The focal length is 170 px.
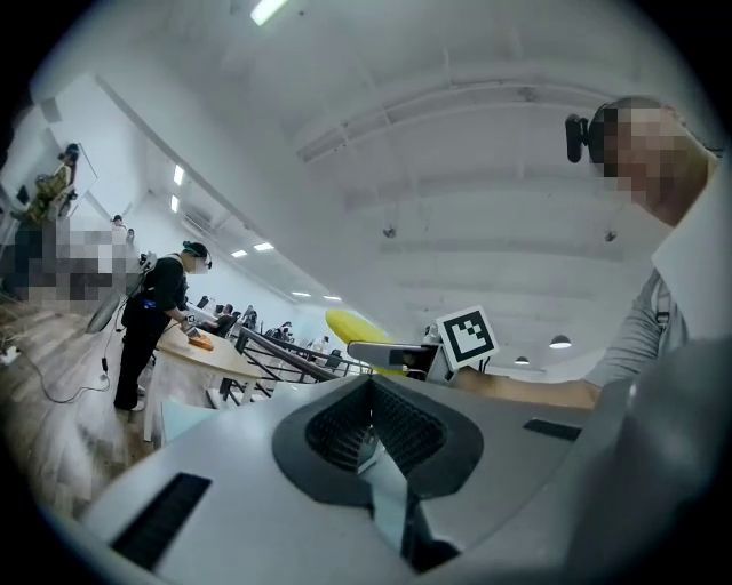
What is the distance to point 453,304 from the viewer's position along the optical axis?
4964mm

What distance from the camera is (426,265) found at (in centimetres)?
388.0

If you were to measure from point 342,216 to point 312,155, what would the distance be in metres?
1.15

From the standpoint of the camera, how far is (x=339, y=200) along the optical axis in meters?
2.81

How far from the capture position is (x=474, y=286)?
3.95m

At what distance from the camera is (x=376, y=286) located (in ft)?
14.07

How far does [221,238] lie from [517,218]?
8062mm

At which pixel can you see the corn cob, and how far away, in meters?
(353,328), 0.252 meters

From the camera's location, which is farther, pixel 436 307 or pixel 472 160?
pixel 436 307

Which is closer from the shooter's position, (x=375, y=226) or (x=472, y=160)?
(x=472, y=160)

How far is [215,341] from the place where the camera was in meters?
1.45

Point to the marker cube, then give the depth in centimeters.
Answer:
(470,336), 18.8 centimeters

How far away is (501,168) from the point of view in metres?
1.59

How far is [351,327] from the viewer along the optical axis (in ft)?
0.83

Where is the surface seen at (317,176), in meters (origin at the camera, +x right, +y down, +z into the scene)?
(-0.802, -1.825, 2.332)

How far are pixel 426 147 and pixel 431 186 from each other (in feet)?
1.98

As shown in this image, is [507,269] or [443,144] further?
[507,269]

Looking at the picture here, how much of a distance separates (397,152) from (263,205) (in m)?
1.84

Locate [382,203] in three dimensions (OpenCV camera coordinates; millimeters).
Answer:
(240, -1542, 2774)
